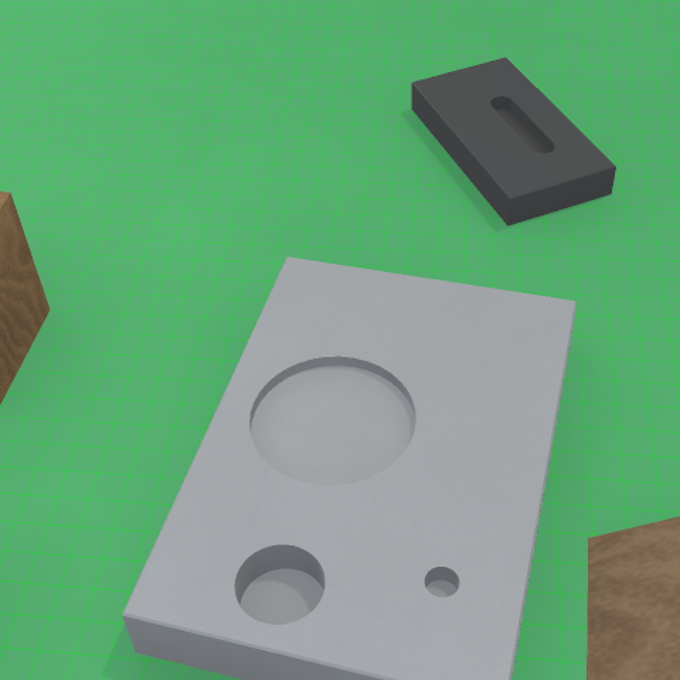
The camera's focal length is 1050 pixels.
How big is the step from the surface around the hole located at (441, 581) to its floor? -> 5 millimetres
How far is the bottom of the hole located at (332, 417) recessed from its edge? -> 3 millimetres
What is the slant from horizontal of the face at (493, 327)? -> 0°
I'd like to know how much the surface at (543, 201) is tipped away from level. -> 90°
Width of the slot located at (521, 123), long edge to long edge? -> 8 millimetres
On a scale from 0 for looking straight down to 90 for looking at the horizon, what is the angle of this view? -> 44°
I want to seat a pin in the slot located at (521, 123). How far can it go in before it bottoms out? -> 5 millimetres
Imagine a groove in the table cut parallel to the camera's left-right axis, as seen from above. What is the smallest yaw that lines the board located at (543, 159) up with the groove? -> 68°
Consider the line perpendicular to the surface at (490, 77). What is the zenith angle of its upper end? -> 0°
